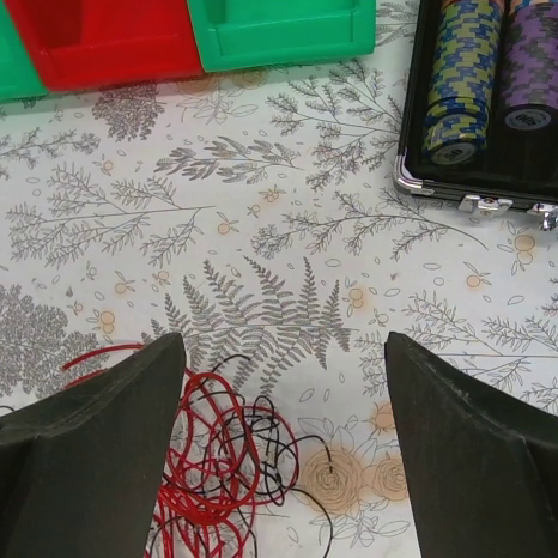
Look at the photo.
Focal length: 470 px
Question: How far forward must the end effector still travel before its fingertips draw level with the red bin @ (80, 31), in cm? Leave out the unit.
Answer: 31.7

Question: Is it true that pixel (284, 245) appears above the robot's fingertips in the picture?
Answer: yes

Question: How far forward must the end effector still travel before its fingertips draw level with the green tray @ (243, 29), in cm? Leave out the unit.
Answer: 24.8

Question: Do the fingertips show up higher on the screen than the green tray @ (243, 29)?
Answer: no

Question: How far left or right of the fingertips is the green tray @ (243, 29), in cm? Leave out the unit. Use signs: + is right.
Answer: -2.9

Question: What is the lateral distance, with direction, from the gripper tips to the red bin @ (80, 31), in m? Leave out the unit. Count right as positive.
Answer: -0.168

